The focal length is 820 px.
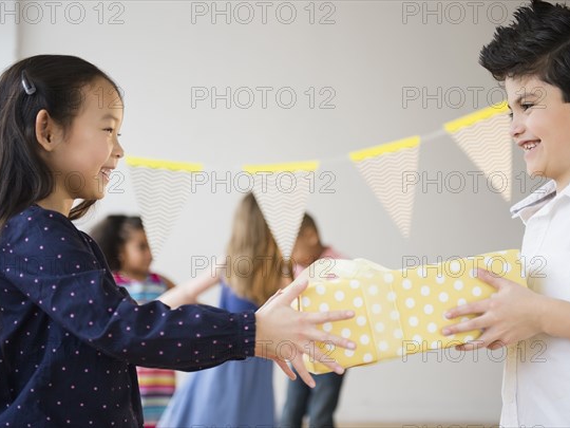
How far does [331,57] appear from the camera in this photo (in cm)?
465

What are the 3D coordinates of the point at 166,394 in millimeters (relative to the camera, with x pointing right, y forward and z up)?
(-401, 2763, -610)

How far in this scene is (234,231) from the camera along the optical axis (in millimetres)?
2952

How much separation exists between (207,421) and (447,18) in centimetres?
298

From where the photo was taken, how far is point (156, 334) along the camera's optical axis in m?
1.06

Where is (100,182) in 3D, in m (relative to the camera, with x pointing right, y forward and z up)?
(-0.29, 1.27, 0.05)

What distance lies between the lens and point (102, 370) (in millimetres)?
1132

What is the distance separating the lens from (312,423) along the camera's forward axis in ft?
11.1

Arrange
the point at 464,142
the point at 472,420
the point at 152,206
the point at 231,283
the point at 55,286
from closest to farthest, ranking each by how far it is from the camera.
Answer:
1. the point at 55,286
2. the point at 464,142
3. the point at 152,206
4. the point at 231,283
5. the point at 472,420

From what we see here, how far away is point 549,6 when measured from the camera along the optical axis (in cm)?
130

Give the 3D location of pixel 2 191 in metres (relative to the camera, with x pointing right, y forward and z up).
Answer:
(-0.41, 1.18, 0.03)

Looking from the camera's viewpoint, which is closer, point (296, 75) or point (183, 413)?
point (183, 413)

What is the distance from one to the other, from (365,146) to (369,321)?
3508 millimetres

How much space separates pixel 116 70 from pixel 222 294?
2114mm

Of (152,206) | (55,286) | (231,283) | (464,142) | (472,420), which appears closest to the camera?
(55,286)

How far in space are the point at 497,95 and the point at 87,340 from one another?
13.1 ft

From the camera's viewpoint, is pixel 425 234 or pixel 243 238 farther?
pixel 425 234

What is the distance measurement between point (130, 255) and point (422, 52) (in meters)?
2.45

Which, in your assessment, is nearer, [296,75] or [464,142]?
[464,142]

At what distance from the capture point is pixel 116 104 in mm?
1275

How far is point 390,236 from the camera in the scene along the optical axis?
4642mm

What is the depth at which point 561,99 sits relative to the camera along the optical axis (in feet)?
4.02

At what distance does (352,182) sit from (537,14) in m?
3.35
